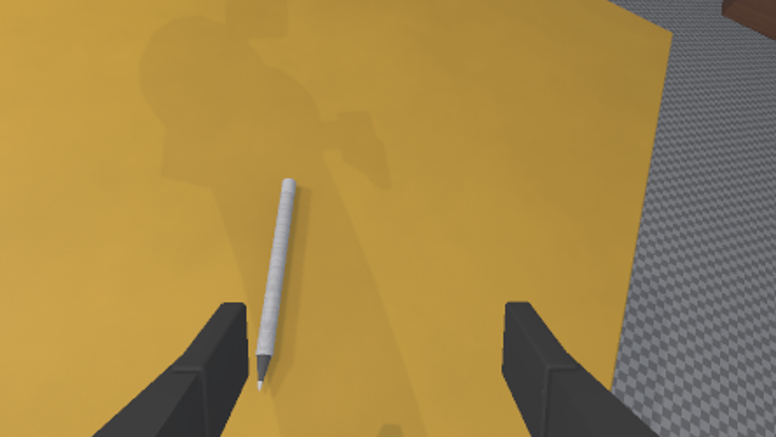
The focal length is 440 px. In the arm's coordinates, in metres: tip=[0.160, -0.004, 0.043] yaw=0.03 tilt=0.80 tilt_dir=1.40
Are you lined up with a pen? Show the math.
Pen: at (275, 280)
Spot straight below the gripper: (332, 395)
Error right in the picture ≈ -0.030 m
Error up in the picture ≈ 0.046 m
Picture right, in the arm's axes = (cos(yaw), sin(yaw)) = (cos(0.03), sin(0.03)) = (1.000, 0.030)
Picture up, in the arm's axes = (-sin(yaw), cos(yaw)) = (-0.030, 1.000)
Move = error right × picture right + error up × picture up = -0.030 × (1.000, 0.030) + 0.046 × (-0.030, 1.000) = (-0.031, 0.045) m
Goal = tip + move = (0.160, -0.004) + (-0.031, 0.045) = (0.129, 0.041) m
Length of the move = √((-0.031)² + 0.045²) = 0.055 m
Lined up (within 0.02 m)? 0.055 ≥ 0.02, so no
